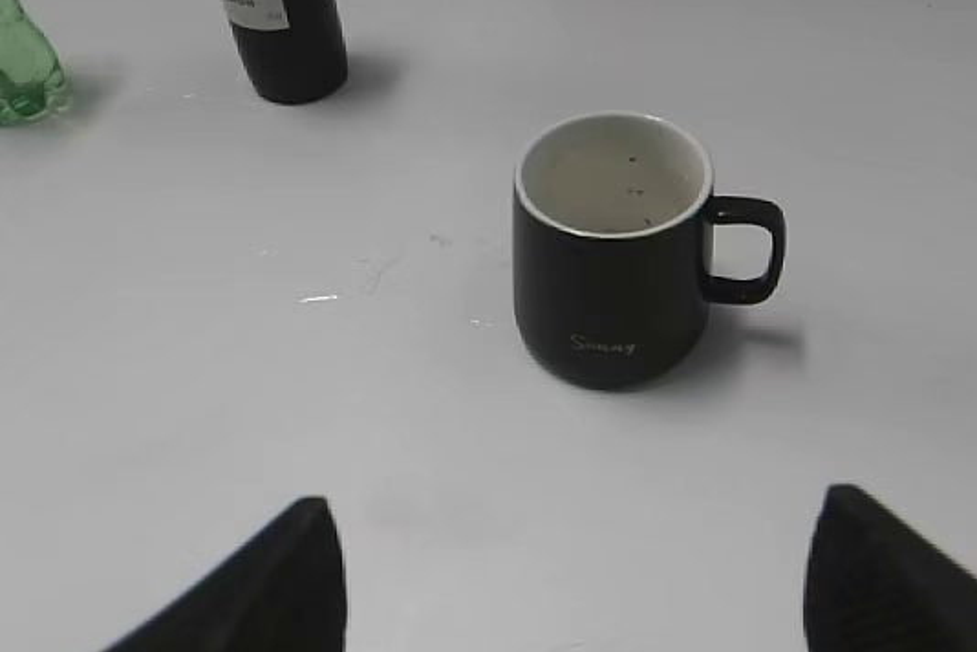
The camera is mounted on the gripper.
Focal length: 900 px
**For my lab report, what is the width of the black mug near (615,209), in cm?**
roughly 10.9 centimetres

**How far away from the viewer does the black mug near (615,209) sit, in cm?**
roughly 41.6 centimetres

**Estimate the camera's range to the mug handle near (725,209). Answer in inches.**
roughly 13.9 inches

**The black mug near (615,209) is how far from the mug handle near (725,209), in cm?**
roughly 7.5 centimetres

